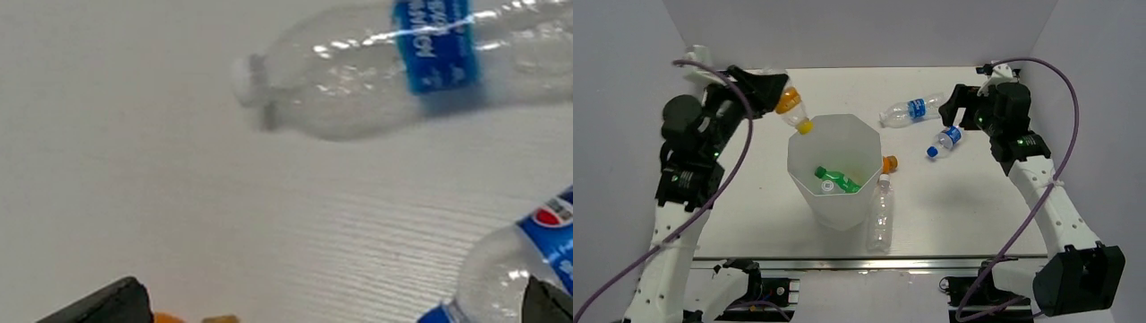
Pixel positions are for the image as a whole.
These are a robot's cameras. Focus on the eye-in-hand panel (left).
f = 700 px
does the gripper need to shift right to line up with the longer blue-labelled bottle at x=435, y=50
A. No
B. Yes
B
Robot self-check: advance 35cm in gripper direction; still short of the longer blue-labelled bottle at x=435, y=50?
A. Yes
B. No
B
